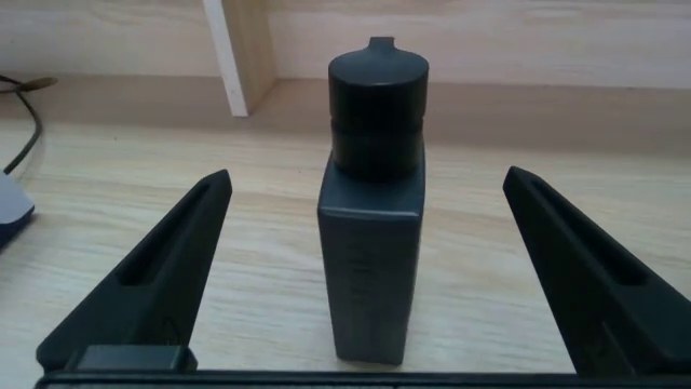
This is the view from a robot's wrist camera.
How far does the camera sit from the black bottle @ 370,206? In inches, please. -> approximately 4.3 in
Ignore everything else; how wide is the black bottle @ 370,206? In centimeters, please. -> approximately 3.3 cm
